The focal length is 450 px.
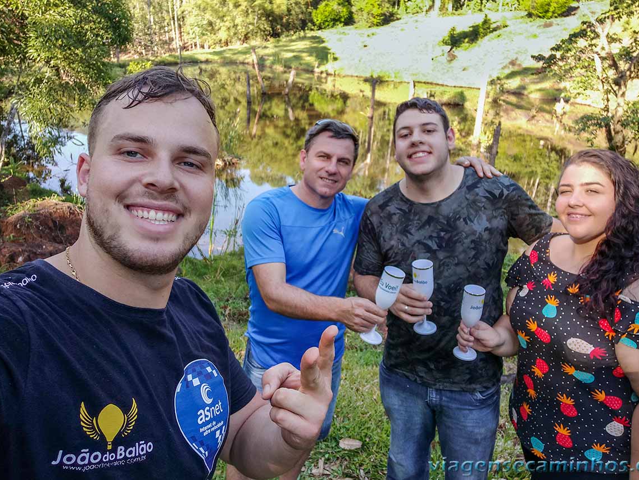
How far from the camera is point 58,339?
1085 millimetres

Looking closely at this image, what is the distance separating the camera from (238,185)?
13861 mm

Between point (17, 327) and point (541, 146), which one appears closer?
point (17, 327)

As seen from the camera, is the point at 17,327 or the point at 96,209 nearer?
the point at 17,327

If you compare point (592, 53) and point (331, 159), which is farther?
point (592, 53)

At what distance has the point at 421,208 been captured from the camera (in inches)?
101

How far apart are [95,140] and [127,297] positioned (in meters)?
0.50

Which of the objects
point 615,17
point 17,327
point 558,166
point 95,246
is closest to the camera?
point 17,327

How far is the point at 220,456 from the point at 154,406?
69cm

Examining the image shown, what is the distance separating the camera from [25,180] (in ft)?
37.1

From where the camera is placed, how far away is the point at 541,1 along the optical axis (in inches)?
1484

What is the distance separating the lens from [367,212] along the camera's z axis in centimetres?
277

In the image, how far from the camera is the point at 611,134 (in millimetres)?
12244

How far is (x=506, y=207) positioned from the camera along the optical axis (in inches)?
98.8

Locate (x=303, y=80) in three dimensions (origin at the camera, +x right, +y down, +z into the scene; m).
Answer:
(-1.52, -14.94, 42.19)

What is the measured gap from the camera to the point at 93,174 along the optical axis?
1.31m

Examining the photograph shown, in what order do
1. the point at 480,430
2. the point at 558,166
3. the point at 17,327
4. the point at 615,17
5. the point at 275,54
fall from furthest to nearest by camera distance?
1. the point at 275,54
2. the point at 558,166
3. the point at 615,17
4. the point at 480,430
5. the point at 17,327

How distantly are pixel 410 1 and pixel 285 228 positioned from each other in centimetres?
6071

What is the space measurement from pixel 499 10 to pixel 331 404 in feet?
174

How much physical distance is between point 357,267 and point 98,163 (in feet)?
5.76

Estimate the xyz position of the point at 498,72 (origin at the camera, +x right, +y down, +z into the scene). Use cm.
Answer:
(1387, -1298, 3453)

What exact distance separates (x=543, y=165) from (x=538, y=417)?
62.0 ft

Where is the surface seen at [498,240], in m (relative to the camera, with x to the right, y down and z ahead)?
(1.00, 0.00, 2.49)
